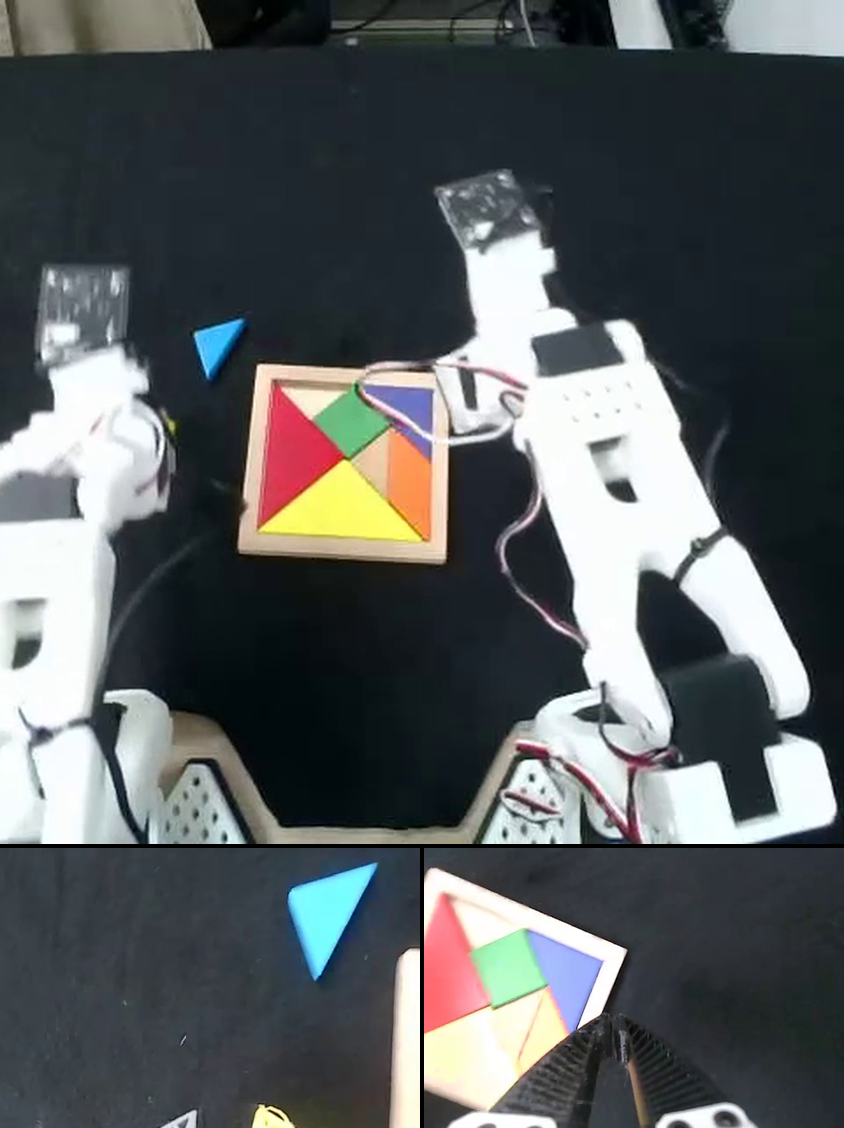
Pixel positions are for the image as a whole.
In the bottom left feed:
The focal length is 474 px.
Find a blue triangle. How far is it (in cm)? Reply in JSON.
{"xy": [331, 913], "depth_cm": 17.5}
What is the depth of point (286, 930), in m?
0.185
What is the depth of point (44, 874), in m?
0.194
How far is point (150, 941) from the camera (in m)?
0.188
